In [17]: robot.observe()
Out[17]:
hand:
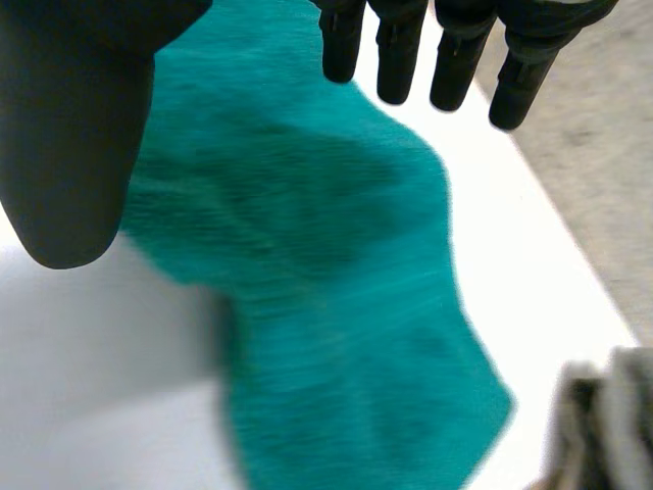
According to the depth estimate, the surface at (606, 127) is 502 mm from the camera.
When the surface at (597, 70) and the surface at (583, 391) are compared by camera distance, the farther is the surface at (597, 70).
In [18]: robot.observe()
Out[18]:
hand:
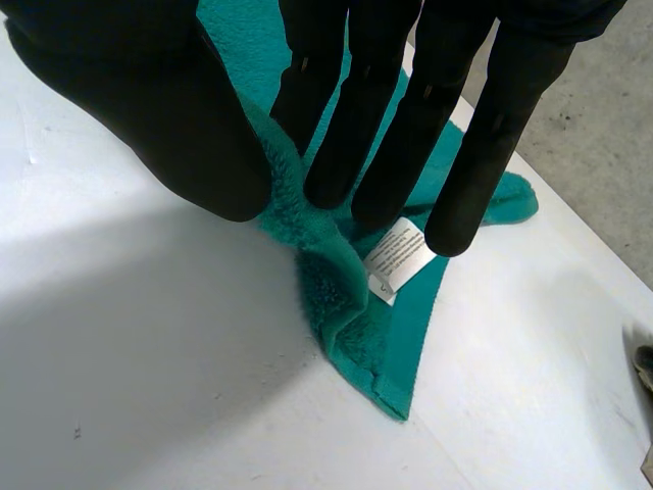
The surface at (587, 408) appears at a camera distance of 240 mm.
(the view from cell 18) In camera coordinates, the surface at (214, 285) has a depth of 159 mm.
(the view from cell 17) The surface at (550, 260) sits 430 mm from the camera.
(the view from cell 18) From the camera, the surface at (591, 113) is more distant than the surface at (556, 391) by 308 mm.
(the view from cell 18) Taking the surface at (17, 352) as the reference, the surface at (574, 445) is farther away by 96 mm.
